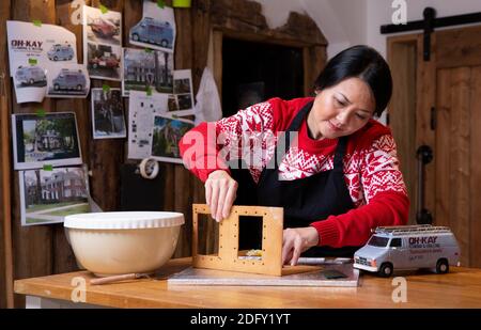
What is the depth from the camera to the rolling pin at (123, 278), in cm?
156.1
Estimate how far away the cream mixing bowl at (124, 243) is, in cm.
158.7
